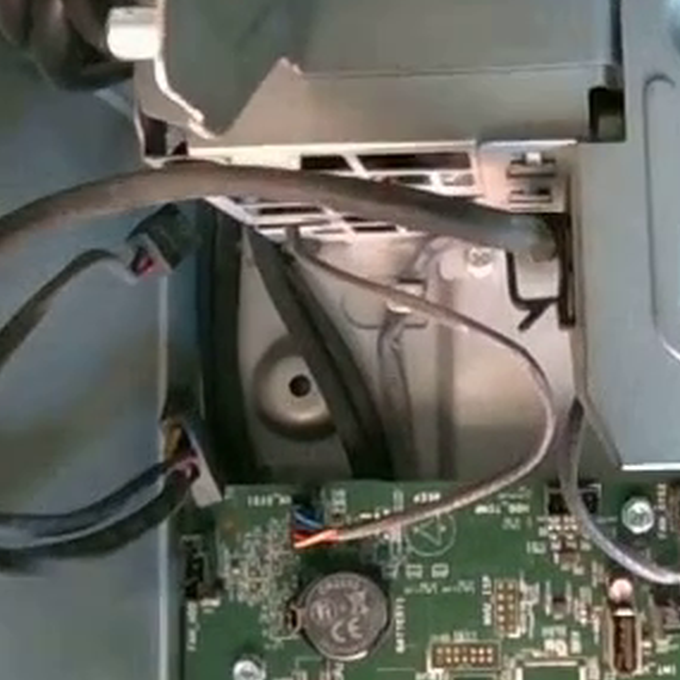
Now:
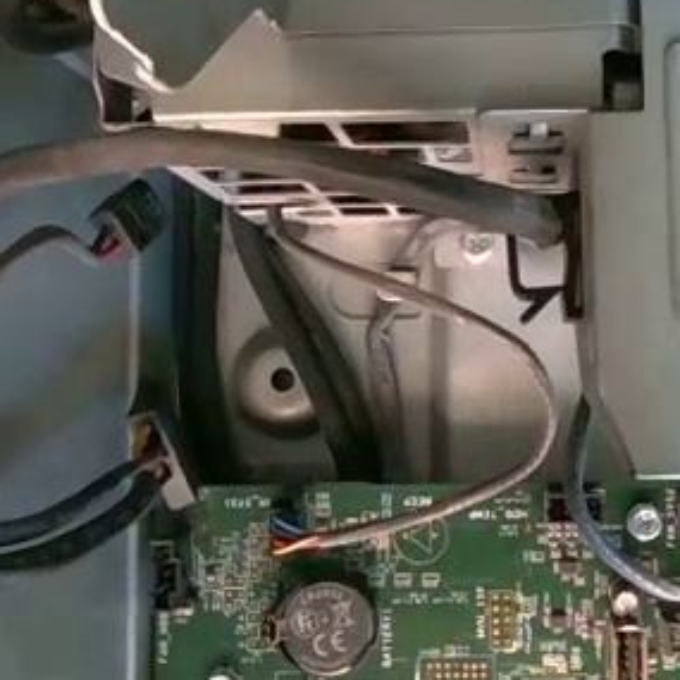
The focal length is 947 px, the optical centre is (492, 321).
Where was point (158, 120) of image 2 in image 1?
[193, 153]
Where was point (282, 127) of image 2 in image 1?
[303, 159]
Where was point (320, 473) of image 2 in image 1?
[336, 472]
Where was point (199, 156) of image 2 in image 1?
[234, 189]
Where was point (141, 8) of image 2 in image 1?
[193, 69]
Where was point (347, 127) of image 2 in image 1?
[361, 158]
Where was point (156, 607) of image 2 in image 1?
[185, 597]
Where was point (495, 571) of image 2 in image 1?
[499, 561]
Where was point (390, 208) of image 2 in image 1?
[398, 227]
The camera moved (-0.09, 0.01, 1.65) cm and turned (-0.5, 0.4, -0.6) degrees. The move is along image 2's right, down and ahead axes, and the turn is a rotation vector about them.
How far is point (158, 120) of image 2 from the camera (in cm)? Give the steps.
Match in image 1: (193, 153)
Lens distortion: small
Without the rotation = (193, 153) rotated by (0.5, -0.4, 0.6) degrees = (187, 141)
Shift in x = 187 - 158 = 29 px
Pixels from centre = 187 - 492 = -305 px
Depth = (focal length * move right - pixels from centre * move ahead) / shift = (947 * (-0.09) - (-305) * 1.65) / 29 = (-85.23 - (-503.25)) / 29 = 418.02 / 29 = 14.4 cm
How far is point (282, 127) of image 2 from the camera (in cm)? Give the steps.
Match in image 1: (303, 159)
Lens distortion: small
Without the rotation = (303, 159) rotated by (0.5, -0.4, 0.6) degrees = (298, 148)
Shift in y = 148 - 127 = 21 px
Pixels from centre = 148 - 321 = -173 px
Depth = (focal length * move down - pixels from centre * move ahead) / shift = (947 * 0.01 - (-173) * 1.65) / 21 = (9.47 - (-285.45)) / 21 = 294.92 / 21 = 14.0 cm
